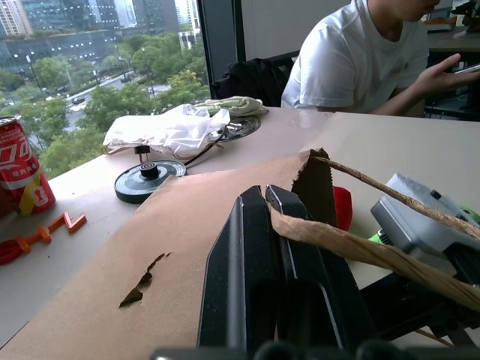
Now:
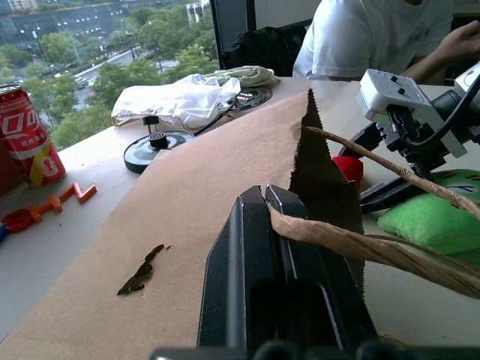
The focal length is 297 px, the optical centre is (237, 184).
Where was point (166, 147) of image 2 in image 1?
[157, 177]
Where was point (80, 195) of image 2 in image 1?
[70, 225]
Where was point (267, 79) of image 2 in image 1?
[256, 109]
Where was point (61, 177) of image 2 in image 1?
[51, 206]
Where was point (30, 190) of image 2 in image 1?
[19, 219]
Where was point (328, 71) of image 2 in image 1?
[315, 101]
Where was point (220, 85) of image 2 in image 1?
[211, 115]
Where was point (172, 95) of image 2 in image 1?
[164, 125]
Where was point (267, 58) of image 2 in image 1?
[256, 87]
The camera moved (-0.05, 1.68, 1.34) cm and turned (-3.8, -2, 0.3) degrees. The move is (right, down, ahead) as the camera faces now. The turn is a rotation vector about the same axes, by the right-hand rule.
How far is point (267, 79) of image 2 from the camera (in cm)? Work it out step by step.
Match in image 1: (256, 109)
Lens distortion: small
With the camera's turn undone = (256, 109) rotated by (3.8, 2, -0.3) degrees = (266, 87)
Shift in y = 87 - 79 = 8 px, too small to triangulate
Estimated depth ≈ 73.2 cm
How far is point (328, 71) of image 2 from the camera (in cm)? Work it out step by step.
Match in image 1: (315, 101)
Lens distortion: small
With the camera's turn undone = (315, 101) rotated by (3.8, 2, -0.3) degrees = (327, 78)
Shift in y = 78 - 71 = 7 px, too small to triangulate
Estimated depth ≈ 83.8 cm
